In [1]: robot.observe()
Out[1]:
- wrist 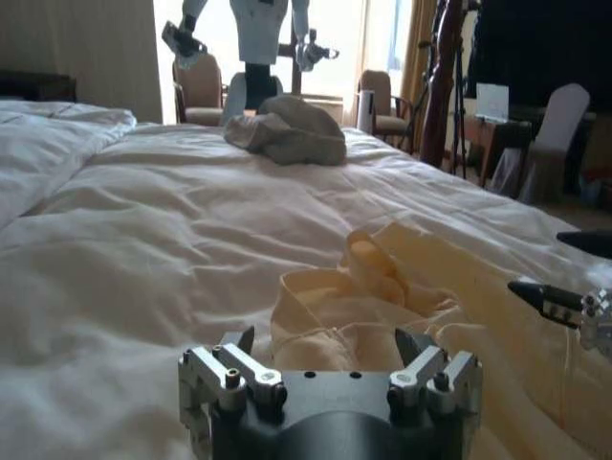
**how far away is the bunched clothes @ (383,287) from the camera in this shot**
It's roughly 38.4 centimeters from the lens.

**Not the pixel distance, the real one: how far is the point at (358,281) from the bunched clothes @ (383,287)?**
I'd say 3.1 centimeters.

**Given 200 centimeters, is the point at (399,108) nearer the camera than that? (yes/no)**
No.

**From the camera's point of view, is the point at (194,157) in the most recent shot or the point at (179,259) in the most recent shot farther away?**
The point at (194,157) in the most recent shot, by depth.

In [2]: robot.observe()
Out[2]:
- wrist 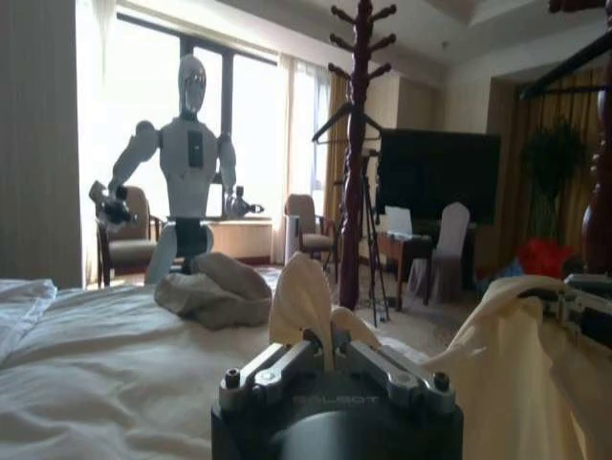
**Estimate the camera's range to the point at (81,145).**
It's 275.2 centimeters away.

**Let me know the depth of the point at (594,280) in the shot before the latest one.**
I'd estimate 48.0 centimeters.

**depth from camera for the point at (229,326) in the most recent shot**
I'd say 104.2 centimeters.

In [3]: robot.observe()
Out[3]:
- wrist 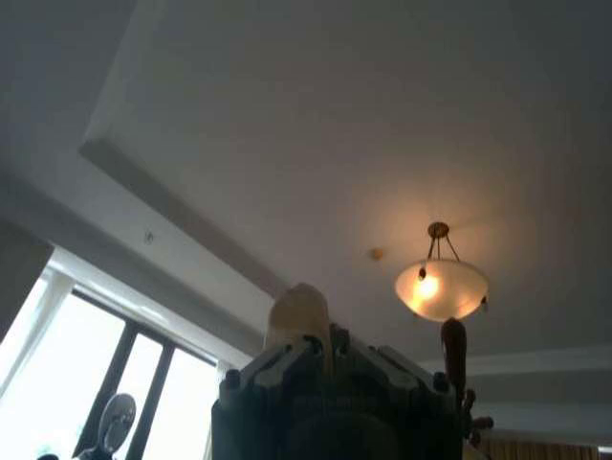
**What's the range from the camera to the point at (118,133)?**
Somewhere near 214.5 centimeters.

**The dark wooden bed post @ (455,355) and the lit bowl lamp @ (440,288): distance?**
approx 82.8 centimeters

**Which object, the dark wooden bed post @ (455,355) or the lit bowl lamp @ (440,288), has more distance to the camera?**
The lit bowl lamp is further away.

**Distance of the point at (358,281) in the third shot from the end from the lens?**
Its depth is about 38.6 centimeters.

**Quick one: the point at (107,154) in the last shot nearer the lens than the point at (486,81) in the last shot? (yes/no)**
No.

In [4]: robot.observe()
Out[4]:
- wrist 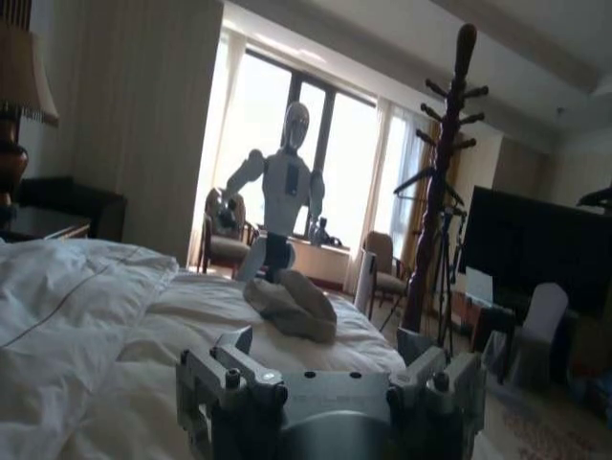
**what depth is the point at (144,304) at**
Roughly 104.8 centimeters from the viewpoint.

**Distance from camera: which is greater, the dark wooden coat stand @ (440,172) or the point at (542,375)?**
Looks like the point at (542,375).

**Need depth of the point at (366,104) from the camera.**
Looks like 505.5 centimeters.

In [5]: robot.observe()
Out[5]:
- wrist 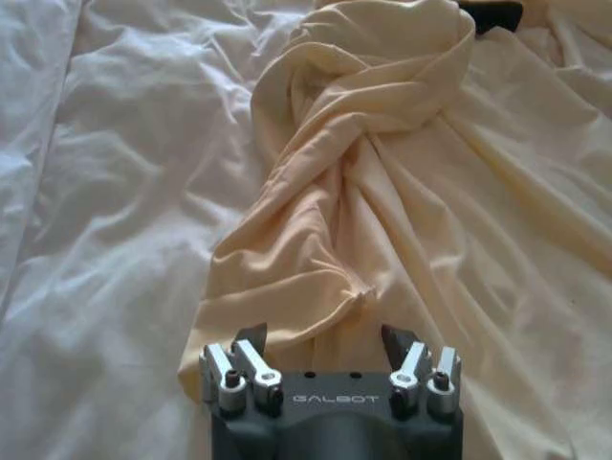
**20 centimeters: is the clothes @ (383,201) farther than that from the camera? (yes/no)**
Yes.

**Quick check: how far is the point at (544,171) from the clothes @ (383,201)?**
Best guess: 20.5 centimeters.

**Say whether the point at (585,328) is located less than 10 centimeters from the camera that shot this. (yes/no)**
No.

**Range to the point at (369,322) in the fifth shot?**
Roughly 22.9 centimeters.

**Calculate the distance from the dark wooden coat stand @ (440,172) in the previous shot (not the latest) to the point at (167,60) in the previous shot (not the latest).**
281.1 centimeters

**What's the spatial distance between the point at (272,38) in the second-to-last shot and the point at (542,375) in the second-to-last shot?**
Looks like 428.9 centimeters.

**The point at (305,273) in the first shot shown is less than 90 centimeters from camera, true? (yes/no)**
Yes.

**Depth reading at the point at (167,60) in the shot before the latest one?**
Looks like 310.3 centimeters.

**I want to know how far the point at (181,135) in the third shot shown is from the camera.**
Looks like 206.1 centimeters.

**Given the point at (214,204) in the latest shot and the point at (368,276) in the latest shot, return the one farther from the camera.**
The point at (214,204) in the latest shot is the farther one.

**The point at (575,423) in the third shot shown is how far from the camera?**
Roughly 376.4 centimeters.

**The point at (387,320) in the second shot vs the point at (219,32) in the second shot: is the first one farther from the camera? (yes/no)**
No.

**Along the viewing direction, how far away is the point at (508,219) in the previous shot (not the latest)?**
Looks like 410.6 centimeters.

